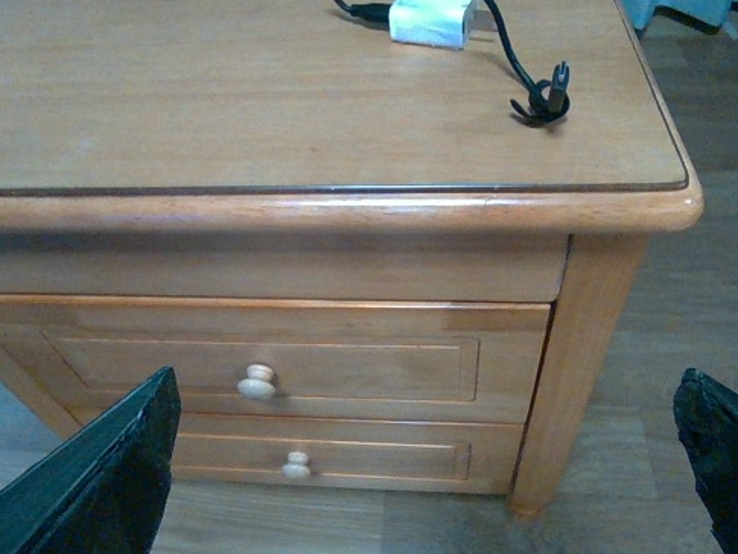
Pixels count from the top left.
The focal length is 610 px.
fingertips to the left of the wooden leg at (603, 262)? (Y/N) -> Y
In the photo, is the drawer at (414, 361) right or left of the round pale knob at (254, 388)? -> right
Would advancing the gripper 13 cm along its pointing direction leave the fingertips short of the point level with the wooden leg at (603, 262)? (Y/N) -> Y
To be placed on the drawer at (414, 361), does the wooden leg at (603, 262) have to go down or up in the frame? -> down
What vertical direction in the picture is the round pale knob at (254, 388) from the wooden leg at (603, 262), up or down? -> down
